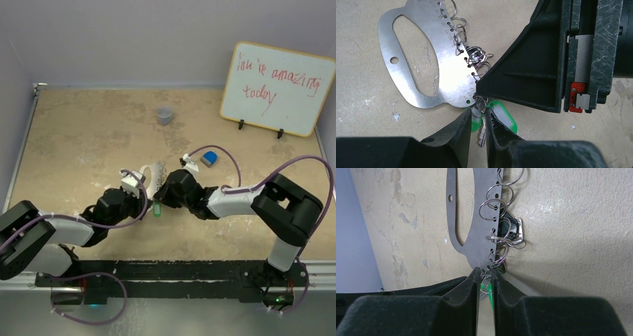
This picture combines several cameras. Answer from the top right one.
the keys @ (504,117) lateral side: right
